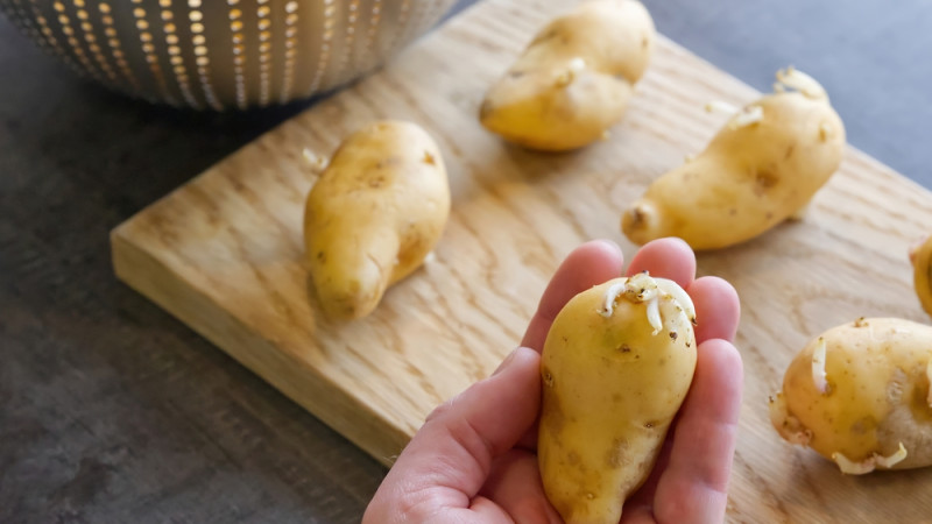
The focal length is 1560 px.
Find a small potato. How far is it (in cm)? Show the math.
Location: (747, 171)
Edges: (640, 243), (833, 111)
Size in the image = sqrt((833 - 640)^2 + (243 - 111)^2) = 234 px
Real size: about 8.0 cm
Depth = focal length * real size / size in the image = 1560 * 8.0 / 234 = 53.3 cm
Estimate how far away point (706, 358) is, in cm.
43.4
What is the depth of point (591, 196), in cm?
56.9
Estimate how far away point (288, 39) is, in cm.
53.5
